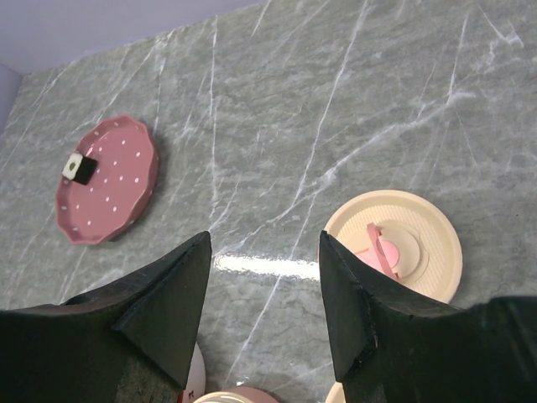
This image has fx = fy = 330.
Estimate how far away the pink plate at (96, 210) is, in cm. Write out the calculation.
True size ≈ 19.1 cm
Edges: (74, 244), (140, 123)
Size in pixels = sqrt((140 - 74)^2 + (244 - 123)^2) = 138 px
Distance = focal length * true size / size in pixels = 330 * 19.1 / 138 = 45.7 cm
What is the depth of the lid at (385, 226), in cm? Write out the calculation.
True size ≈ 10.6 cm
Edges: (345, 203), (461, 269)
Size in pixels = sqrt((461 - 345)^2 + (269 - 203)^2) = 133 px
Distance = focal length * true size / size in pixels = 330 * 10.6 / 133 = 26.3 cm
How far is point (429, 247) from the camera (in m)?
0.266
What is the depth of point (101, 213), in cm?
46.1
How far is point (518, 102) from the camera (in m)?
0.282
